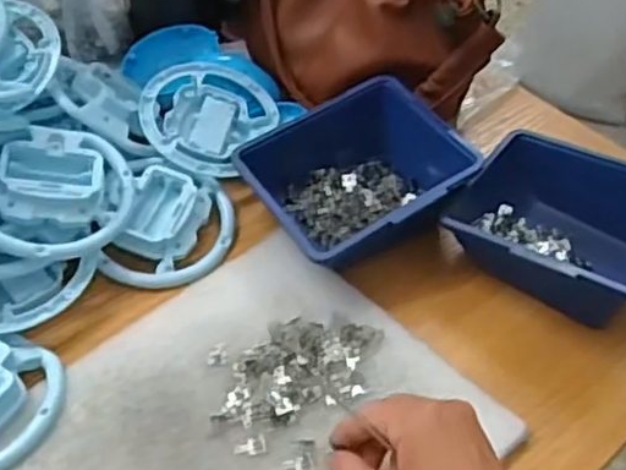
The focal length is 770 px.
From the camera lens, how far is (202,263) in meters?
0.524

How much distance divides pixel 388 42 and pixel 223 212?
176 mm

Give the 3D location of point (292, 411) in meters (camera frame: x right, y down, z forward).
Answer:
(-0.011, 0.098, 0.445)

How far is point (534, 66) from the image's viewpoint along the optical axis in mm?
1737

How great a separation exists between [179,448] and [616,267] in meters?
0.307

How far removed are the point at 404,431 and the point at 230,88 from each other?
1.095 feet

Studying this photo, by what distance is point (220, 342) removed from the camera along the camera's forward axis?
476mm

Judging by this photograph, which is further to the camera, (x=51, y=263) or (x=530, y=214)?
(x=530, y=214)

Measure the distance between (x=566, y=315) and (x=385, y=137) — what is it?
187 millimetres

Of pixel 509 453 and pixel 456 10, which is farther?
pixel 456 10

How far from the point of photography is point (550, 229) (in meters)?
0.547

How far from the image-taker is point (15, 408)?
0.446m

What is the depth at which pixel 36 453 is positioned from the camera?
0.433 meters

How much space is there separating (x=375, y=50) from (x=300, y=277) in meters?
0.187

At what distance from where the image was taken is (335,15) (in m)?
0.581

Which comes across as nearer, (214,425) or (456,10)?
(214,425)

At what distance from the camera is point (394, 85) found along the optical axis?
1.844 feet

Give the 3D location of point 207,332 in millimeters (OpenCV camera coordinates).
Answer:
(-63, 58, 481)

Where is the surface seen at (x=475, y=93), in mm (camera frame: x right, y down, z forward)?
(141, -123, 658)

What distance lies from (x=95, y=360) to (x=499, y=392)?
0.244m

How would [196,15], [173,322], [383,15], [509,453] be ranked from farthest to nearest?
[196,15], [383,15], [173,322], [509,453]

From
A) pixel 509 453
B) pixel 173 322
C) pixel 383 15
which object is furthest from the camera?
pixel 383 15

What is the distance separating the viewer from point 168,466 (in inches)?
16.85
